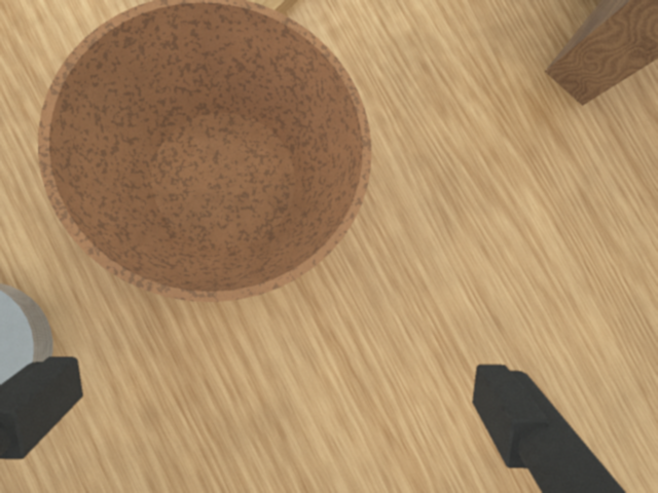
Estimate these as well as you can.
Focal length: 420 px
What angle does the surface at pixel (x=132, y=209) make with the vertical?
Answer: 33 deg
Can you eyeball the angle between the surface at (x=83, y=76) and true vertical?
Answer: 11 deg
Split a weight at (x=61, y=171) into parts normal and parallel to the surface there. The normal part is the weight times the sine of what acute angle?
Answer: 10 deg
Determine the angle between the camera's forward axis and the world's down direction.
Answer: 13 deg
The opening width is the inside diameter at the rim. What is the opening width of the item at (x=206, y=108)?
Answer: 0.133 metres
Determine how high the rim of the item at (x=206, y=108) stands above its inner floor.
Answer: 0.055 metres
